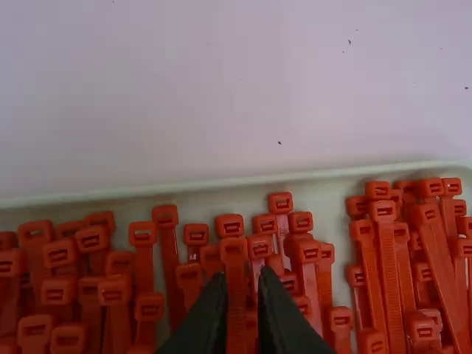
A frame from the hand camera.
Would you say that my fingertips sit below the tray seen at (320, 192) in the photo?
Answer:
Yes.
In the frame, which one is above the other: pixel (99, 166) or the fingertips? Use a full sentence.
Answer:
In the frame, pixel (99, 166) is above the fingertips.
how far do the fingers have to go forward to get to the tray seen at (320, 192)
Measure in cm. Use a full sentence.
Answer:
The remaining forward travel before the fingers are even with the tray seen at (320, 192) is 3.9 cm.
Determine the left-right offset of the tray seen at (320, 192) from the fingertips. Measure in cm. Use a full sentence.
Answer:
The lateral offset of the tray seen at (320, 192) from the gripper fingertips is 3.3 cm right.
